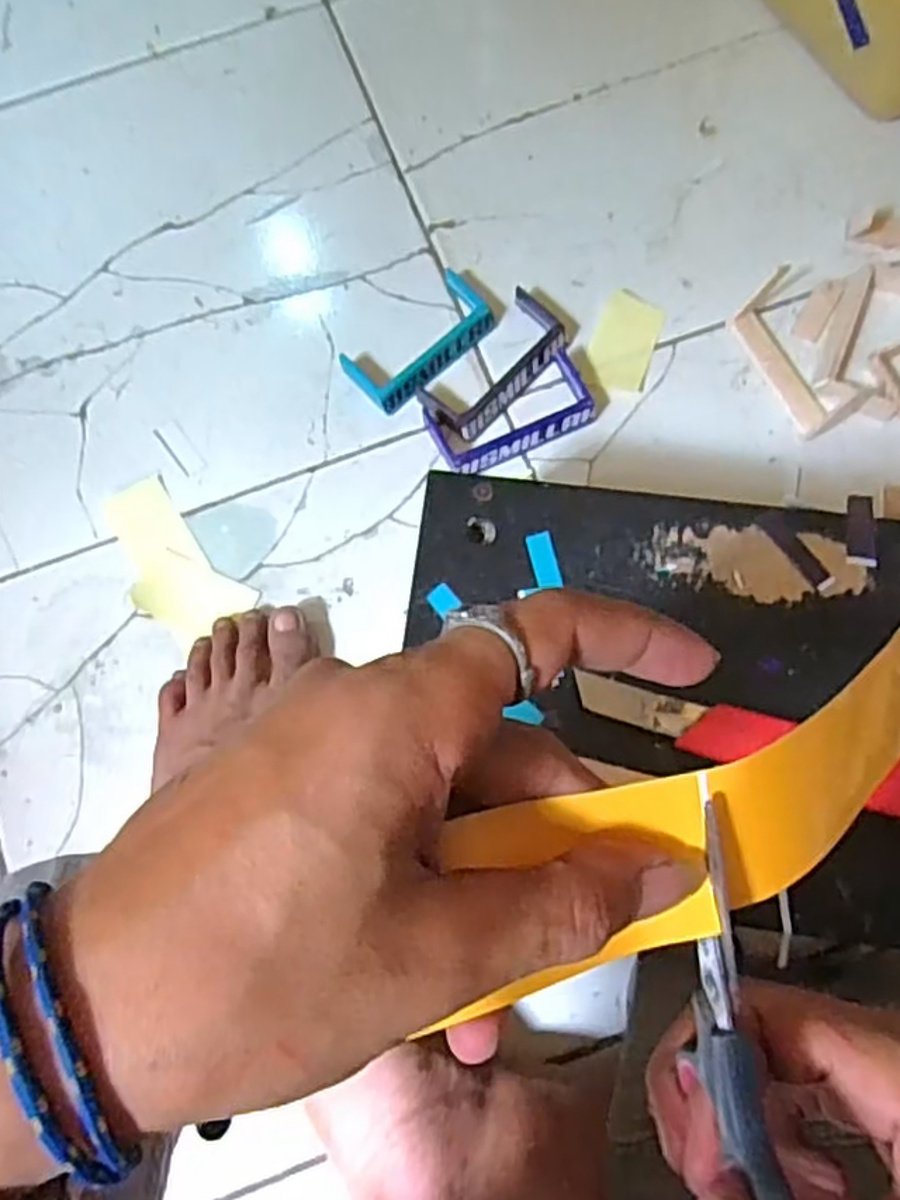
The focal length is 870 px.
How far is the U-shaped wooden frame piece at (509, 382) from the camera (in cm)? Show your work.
Edges: (548, 308), (444, 422)
Actual span ≈ 10.8 cm
Span in the image = √((548 - 444)² + (422 - 308)²) = 154 px
Depth = focal length · actual span / span in the image = 870 · 10.8 / 154 = 61.0 cm
